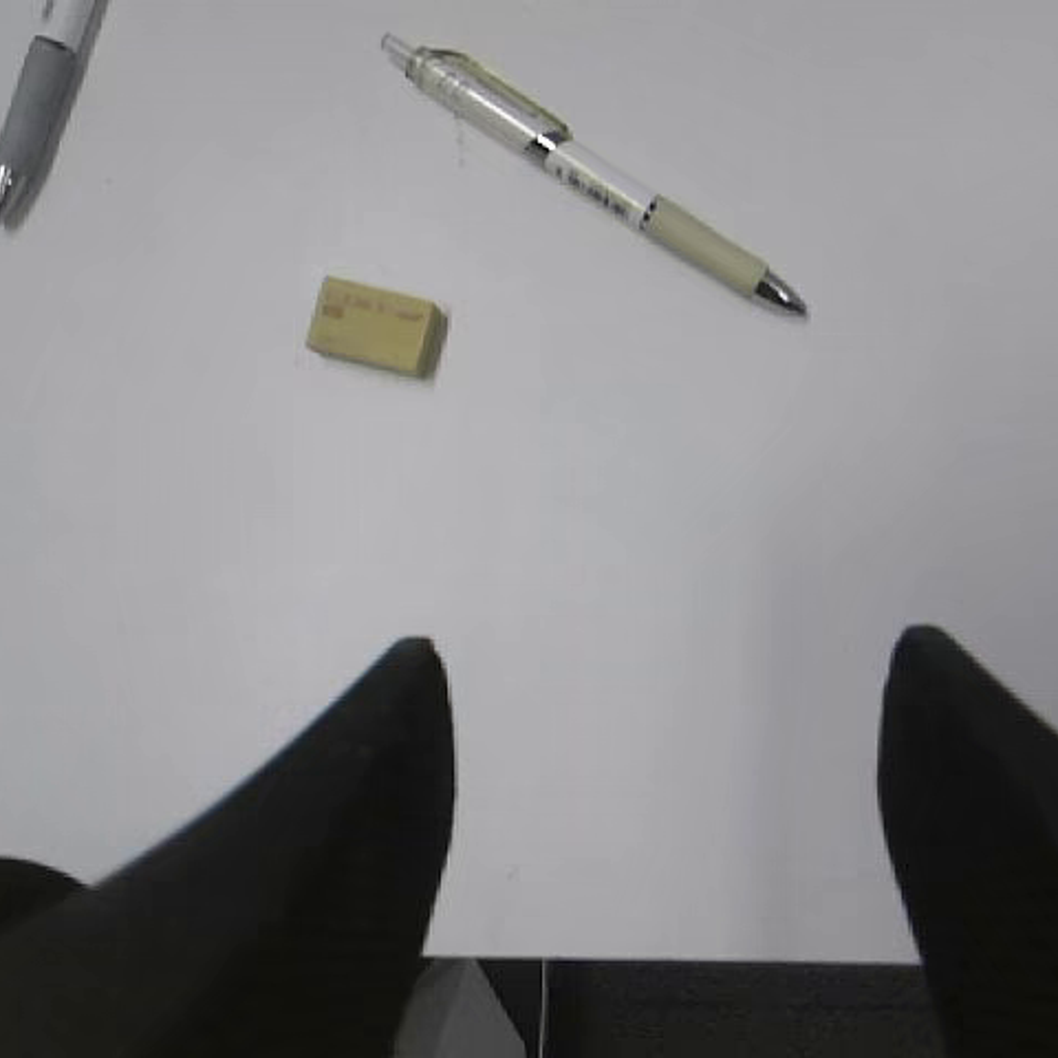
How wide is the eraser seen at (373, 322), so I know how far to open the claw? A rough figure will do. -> 2 cm
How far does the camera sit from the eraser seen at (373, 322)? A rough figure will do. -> 31 cm
